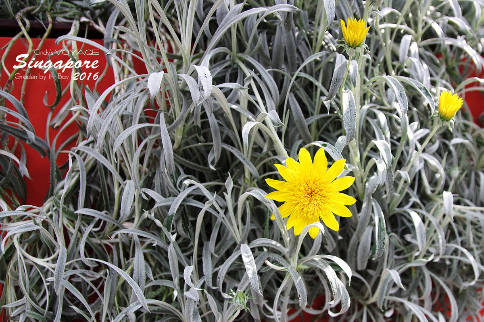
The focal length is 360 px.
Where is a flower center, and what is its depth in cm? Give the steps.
Location: (309, 196)
Edges: (300, 213), (320, 179)
Apparent size = sqrt((320 - 300)**2 + (213 - 179)**2) = 39 px
Real size ~ 3.1 cm
Distance from the camera = focal length * real size / apparent size = 360 * 3.1 / 39 = 28.6 cm
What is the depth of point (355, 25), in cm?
28.7
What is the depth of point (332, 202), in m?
0.28
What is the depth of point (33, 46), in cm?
38.5
